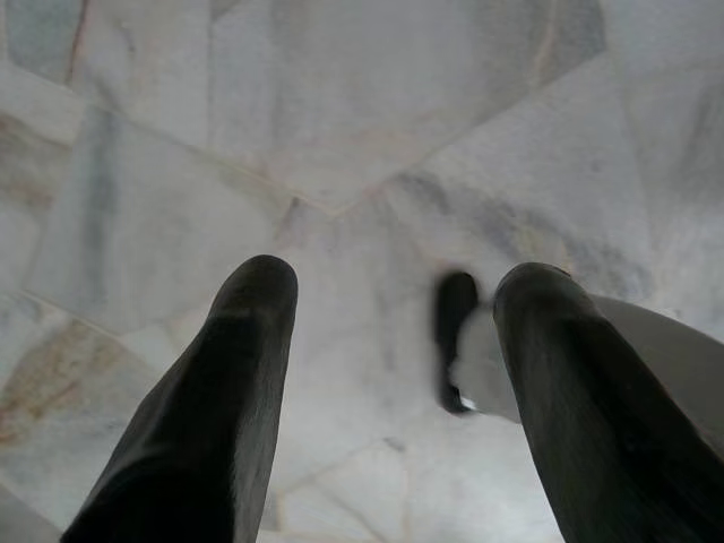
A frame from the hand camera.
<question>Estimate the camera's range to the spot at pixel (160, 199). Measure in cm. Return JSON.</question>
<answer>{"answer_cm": 68.4}</answer>
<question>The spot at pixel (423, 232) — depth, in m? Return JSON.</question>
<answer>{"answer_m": 0.655}</answer>
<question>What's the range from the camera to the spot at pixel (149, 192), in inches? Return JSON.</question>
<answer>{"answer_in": 26.9}</answer>
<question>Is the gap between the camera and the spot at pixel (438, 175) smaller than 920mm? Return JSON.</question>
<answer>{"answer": true}</answer>
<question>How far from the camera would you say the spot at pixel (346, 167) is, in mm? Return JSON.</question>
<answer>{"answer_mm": 657}</answer>
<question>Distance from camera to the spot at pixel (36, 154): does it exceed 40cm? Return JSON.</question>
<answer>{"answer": true}</answer>
